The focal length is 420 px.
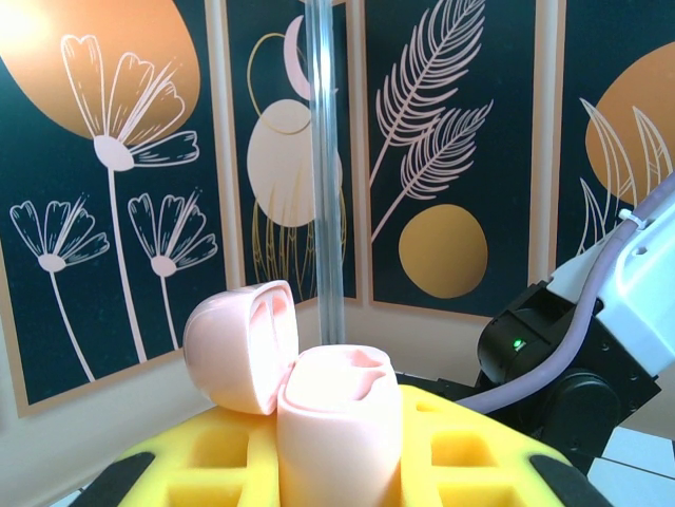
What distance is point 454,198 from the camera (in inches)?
30.13

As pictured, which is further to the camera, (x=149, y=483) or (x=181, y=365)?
(x=181, y=365)

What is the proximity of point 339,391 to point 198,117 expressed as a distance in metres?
0.67

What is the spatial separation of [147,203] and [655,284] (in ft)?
1.93

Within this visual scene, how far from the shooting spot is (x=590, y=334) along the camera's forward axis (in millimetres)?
208

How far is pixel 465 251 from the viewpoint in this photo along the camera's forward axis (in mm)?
769

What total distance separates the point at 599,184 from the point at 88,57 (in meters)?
0.74

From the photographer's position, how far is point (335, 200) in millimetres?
903

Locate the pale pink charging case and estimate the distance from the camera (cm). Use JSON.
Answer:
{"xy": [339, 417], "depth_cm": 6.1}

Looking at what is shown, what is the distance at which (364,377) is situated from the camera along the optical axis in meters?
0.07

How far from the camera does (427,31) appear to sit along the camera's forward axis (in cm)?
74.4

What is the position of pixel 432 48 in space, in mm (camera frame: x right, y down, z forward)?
(175, -372, 742)

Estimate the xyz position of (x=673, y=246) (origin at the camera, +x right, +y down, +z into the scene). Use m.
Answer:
(0.171, -0.005, 0.209)

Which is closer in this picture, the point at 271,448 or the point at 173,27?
the point at 271,448

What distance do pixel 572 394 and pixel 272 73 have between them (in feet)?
2.46

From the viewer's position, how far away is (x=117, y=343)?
0.57 metres

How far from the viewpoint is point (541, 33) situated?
0.64 meters

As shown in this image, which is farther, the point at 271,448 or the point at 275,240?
the point at 275,240
